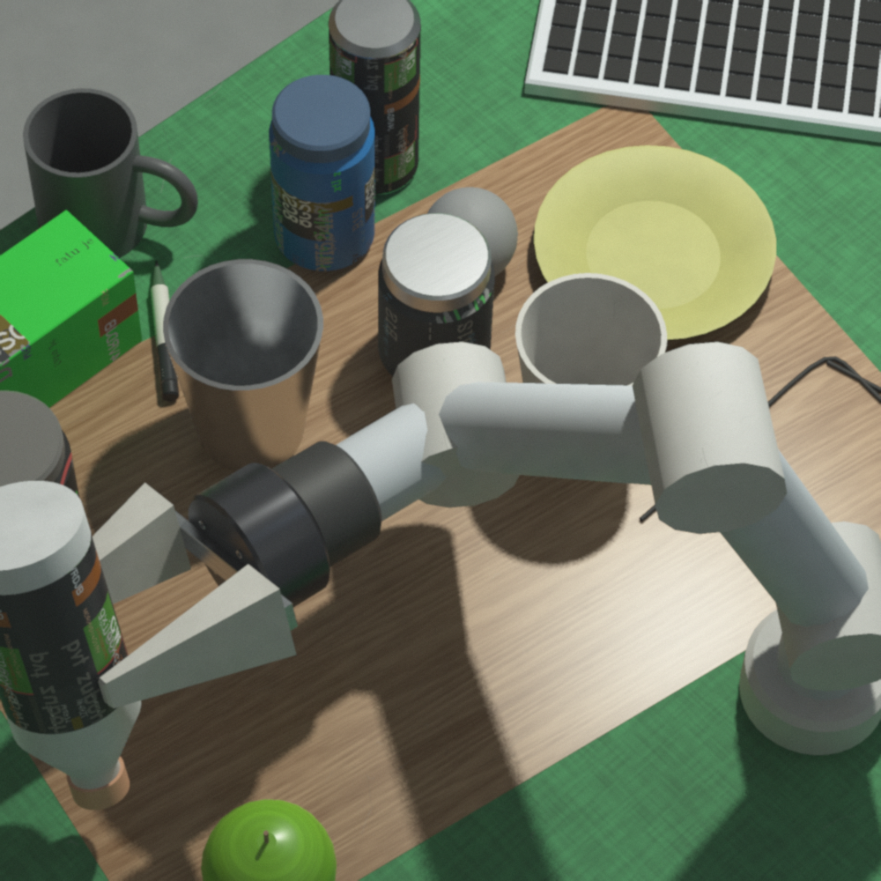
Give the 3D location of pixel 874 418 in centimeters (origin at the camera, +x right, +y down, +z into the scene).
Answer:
(25.1, -1.3, 158.5)

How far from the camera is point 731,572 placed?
1528 mm

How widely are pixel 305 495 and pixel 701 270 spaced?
1.174 ft

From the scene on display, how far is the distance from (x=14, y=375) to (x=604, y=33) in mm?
449

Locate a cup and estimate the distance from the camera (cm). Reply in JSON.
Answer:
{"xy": [245, 347], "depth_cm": 156.2}

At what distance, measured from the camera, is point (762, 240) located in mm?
1634

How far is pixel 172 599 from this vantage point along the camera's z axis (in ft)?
4.96

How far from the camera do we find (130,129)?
5.243 feet

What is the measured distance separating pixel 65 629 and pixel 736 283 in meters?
0.51

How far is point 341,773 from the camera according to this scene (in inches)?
57.35

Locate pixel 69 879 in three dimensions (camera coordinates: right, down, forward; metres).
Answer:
(-0.192, 0.228, 1.422)

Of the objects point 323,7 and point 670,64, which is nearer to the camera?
point 670,64

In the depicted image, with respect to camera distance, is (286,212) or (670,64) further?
(670,64)

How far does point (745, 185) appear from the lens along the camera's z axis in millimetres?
1654

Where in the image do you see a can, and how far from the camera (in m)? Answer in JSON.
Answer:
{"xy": [383, 77], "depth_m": 1.571}

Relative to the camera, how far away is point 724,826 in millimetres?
1444

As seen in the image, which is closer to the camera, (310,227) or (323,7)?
(310,227)

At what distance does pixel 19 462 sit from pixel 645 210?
1.425 feet

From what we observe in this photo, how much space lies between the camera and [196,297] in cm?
151.3
